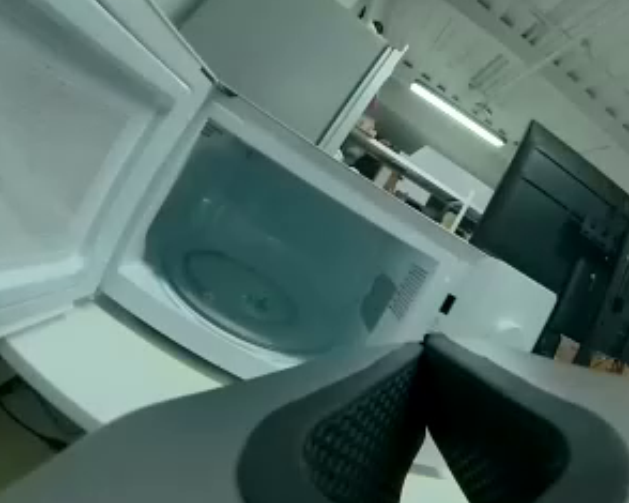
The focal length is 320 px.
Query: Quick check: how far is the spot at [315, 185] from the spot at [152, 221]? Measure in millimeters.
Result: Approx. 200 millimetres.
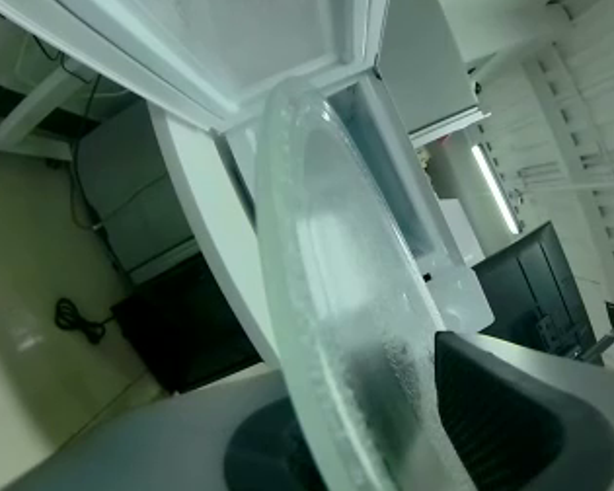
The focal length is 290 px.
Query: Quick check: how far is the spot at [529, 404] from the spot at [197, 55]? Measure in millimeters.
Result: Approx. 322 millimetres.
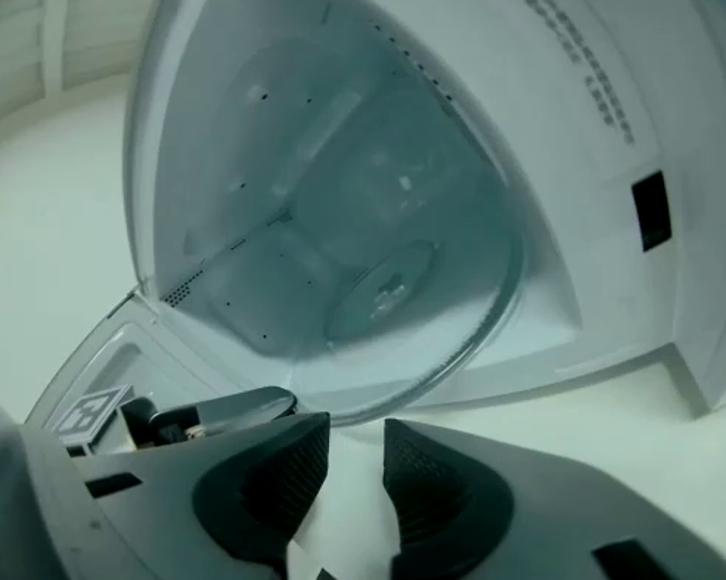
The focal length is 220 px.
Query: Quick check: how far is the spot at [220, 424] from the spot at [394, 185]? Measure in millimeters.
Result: Approx. 327 millimetres.
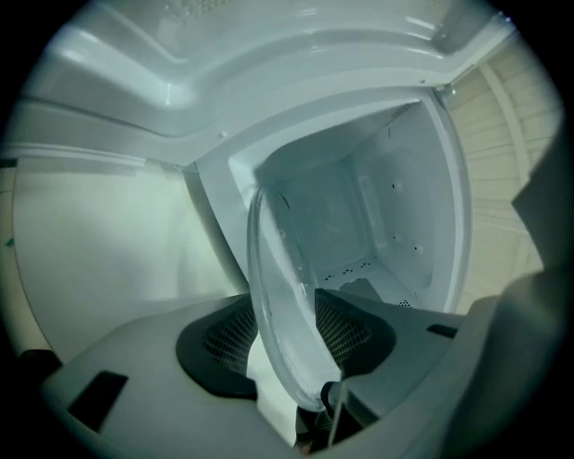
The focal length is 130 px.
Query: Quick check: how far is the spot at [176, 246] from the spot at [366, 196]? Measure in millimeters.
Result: Approx. 353 millimetres.
